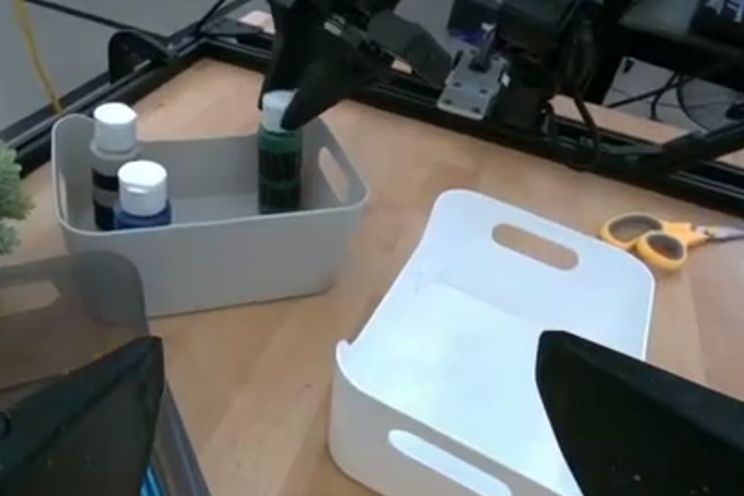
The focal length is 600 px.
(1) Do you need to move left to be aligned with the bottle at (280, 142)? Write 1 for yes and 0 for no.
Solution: 1
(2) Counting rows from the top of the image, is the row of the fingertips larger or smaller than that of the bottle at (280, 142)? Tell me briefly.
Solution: The row number is larger for the fingertips.
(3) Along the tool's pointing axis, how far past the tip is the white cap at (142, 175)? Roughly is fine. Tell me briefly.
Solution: Approx. 23cm.
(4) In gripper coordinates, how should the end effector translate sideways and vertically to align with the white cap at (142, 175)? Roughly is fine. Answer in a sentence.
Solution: Shift 10cm left and 2cm down.
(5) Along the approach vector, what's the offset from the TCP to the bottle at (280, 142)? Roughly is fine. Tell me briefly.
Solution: 33cm or so.
